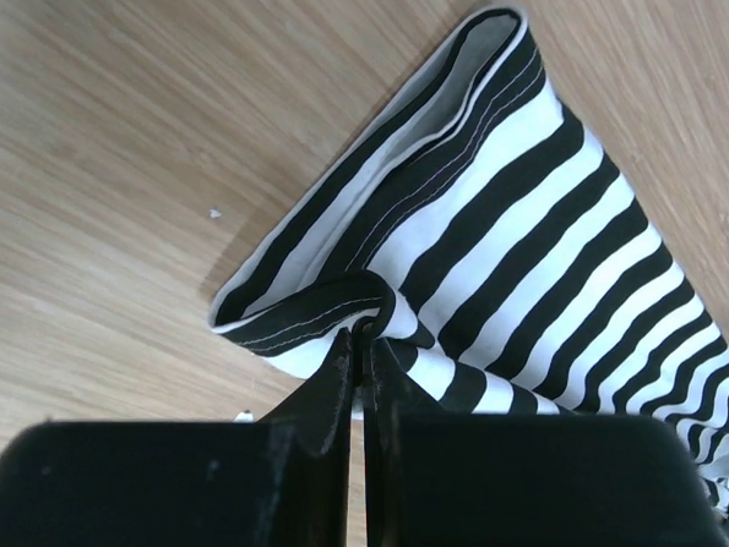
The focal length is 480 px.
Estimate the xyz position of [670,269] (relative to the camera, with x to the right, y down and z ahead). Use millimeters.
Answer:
(169, -2, 261)

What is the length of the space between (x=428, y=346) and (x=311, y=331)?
45 mm

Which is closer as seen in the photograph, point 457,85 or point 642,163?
point 457,85

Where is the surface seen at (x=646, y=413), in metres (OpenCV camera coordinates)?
(0.195, 0.097, 0.325)

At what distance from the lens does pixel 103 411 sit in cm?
18.6

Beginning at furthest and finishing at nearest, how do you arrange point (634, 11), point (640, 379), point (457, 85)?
point (640, 379), point (634, 11), point (457, 85)

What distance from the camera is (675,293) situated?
27.2 centimetres

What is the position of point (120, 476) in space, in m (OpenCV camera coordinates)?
(-0.016, 0.013, 0.031)

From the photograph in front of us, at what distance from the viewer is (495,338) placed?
9.51 inches

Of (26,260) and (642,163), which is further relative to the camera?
(642,163)

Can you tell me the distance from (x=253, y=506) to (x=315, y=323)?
0.146 meters

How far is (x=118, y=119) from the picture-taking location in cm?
14.5

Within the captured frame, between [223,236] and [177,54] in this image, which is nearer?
[177,54]

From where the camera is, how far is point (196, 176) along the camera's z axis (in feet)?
0.524

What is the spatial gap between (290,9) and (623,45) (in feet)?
0.447

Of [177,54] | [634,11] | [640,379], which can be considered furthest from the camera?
[640,379]

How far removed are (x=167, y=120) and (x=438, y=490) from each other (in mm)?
147

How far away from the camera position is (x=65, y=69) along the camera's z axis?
0.443 ft

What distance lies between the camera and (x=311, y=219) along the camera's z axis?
18.1 cm

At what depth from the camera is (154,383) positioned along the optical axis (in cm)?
18.9

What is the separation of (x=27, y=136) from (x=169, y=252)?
0.052 m

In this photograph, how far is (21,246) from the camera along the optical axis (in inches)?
5.95

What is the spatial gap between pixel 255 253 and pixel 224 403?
70 millimetres
